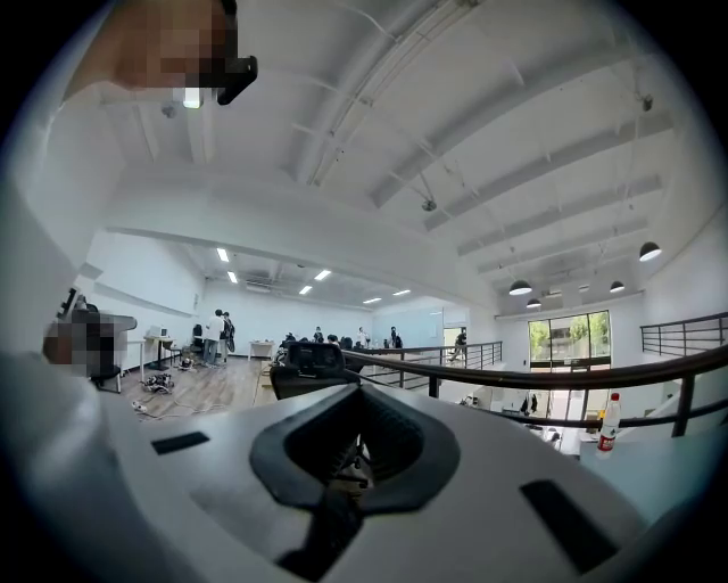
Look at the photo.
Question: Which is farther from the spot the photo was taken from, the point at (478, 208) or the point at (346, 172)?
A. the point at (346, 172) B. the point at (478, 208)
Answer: B

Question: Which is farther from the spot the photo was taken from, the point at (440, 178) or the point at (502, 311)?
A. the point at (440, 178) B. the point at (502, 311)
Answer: B

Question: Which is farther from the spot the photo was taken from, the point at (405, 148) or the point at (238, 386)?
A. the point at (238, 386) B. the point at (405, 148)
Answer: A

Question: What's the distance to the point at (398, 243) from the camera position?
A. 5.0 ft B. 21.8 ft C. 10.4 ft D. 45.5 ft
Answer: C

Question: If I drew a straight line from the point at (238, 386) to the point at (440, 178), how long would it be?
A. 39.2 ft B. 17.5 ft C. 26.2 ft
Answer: B

